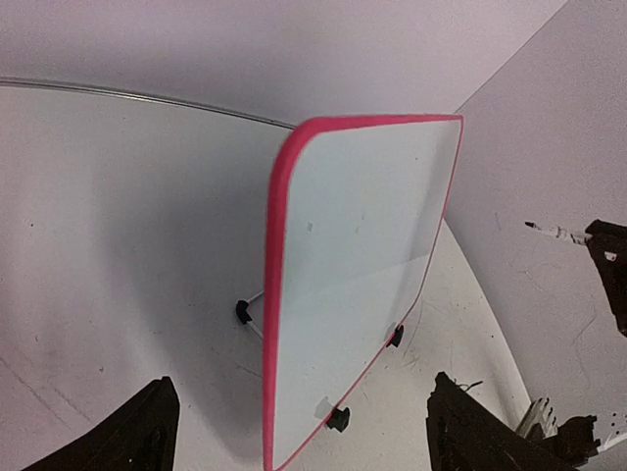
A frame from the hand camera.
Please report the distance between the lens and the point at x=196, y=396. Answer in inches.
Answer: 10.4
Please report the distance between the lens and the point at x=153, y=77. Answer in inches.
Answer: 17.9
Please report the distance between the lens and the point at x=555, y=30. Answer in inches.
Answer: 22.0
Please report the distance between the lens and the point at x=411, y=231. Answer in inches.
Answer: 11.8
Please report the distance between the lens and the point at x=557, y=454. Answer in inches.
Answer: 14.9
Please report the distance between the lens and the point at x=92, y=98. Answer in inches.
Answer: 15.0
